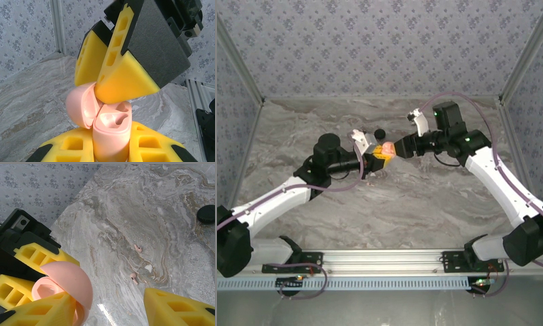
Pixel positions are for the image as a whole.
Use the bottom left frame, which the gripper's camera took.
Q1. Needed: the hand-frame displacement taking the fingertips to the lid seen at column 72, row 280. Write numbers in words.
A1. left by twenty-four millimetres, up by sixteen millimetres and back by three millimetres

